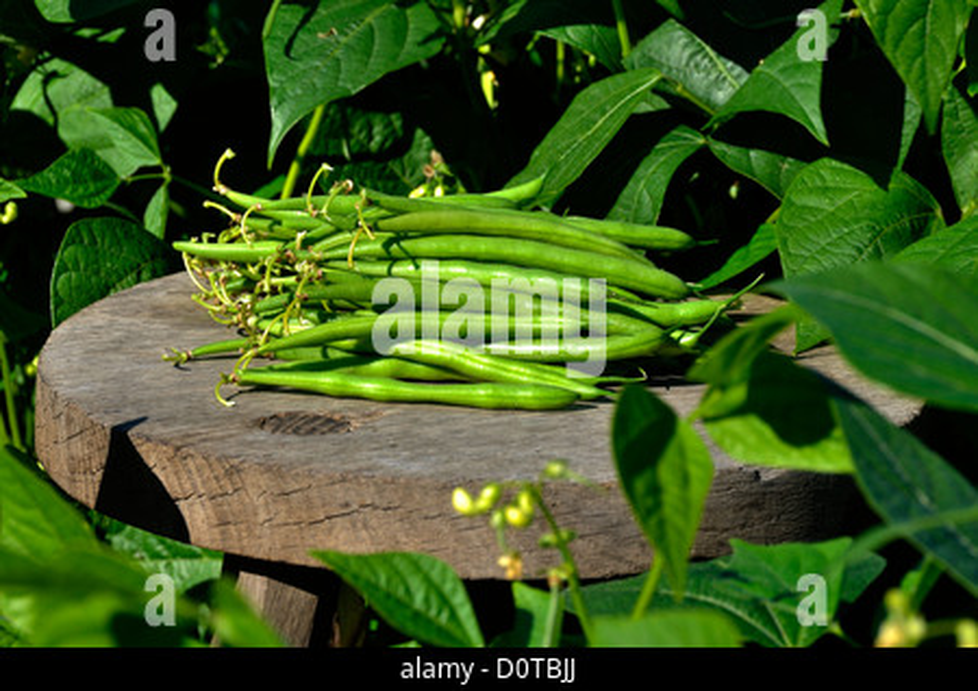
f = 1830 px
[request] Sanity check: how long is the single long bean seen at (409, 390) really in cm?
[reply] 12.7 cm
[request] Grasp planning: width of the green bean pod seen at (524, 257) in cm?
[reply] 1.1 cm
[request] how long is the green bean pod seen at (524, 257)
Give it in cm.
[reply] 14.5 cm
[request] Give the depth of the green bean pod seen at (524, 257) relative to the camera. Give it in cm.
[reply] 72.9 cm
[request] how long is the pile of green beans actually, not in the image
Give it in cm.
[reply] 21.0 cm
